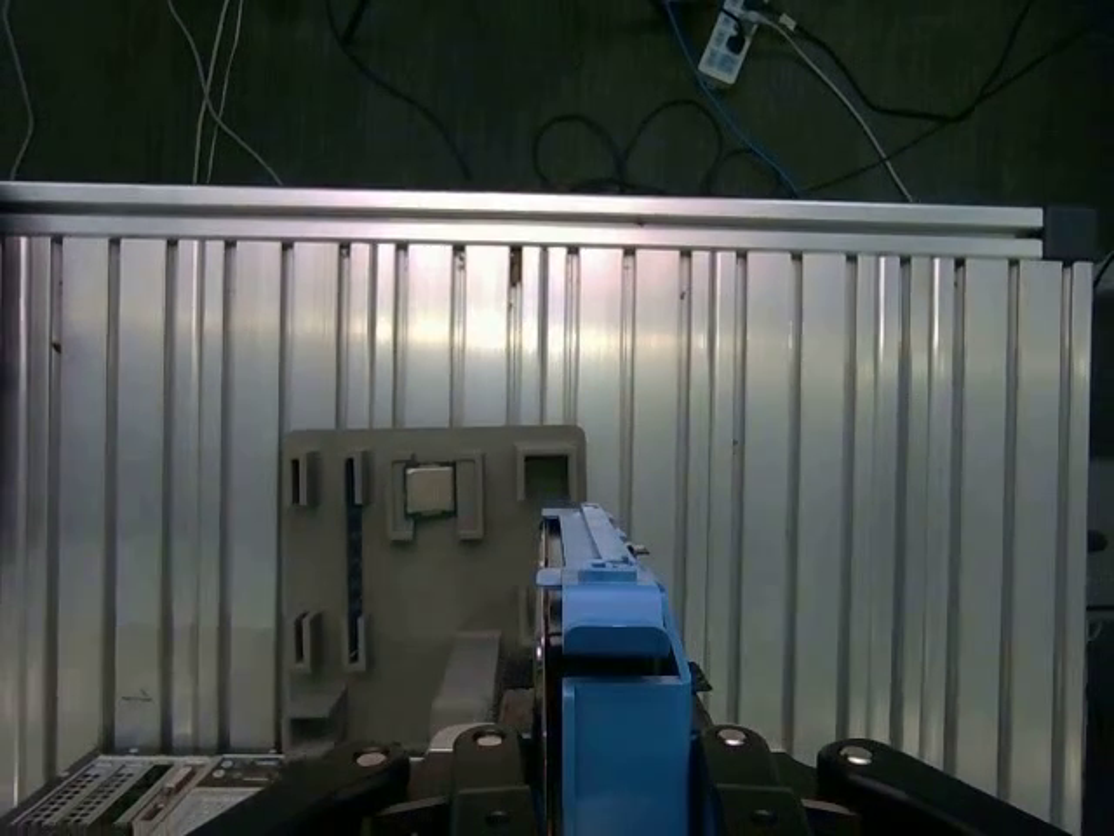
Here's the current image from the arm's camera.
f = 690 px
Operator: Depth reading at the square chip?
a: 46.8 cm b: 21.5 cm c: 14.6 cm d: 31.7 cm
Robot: a
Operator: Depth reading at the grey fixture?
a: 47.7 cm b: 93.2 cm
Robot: a
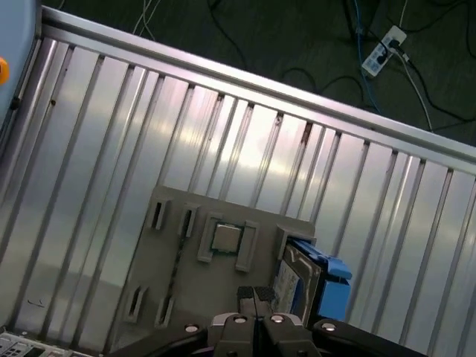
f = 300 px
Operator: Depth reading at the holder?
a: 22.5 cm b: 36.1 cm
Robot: b
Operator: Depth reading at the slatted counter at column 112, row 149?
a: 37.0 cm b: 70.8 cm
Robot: a
